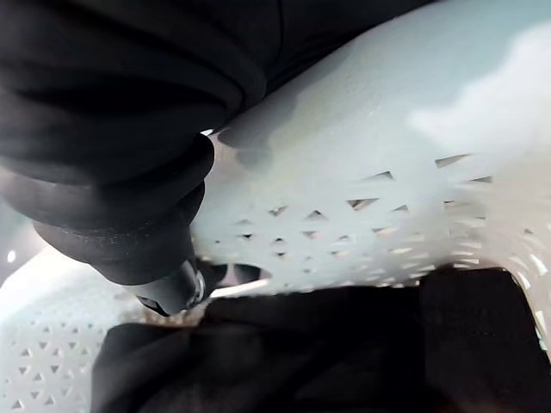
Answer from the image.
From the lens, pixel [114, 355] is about 15.4cm away.
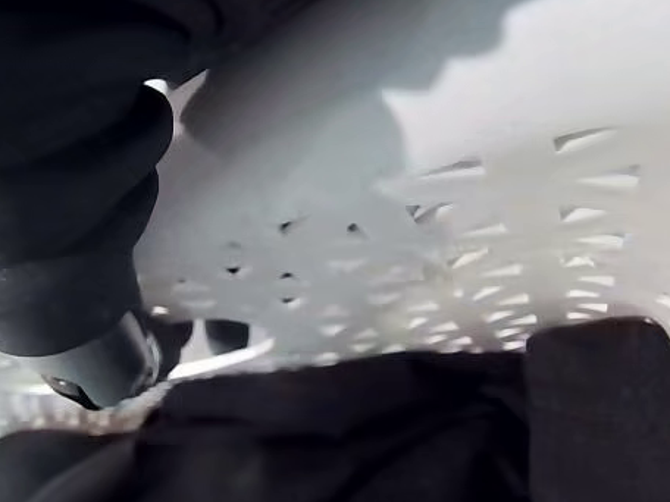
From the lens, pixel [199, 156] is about 7.0cm away.
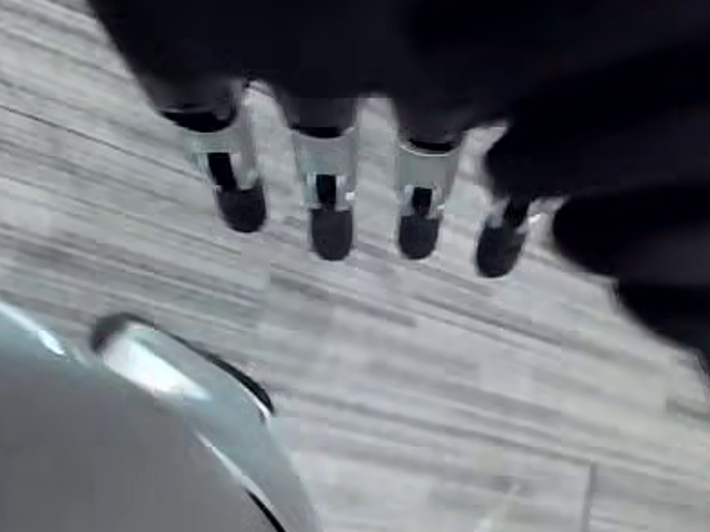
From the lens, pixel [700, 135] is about 6.7cm away.
